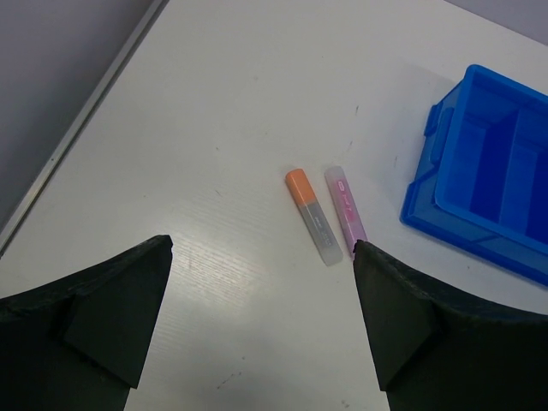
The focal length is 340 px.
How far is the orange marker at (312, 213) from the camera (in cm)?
39.3
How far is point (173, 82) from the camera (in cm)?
42.5
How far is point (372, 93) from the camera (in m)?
0.464
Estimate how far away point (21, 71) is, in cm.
34.1
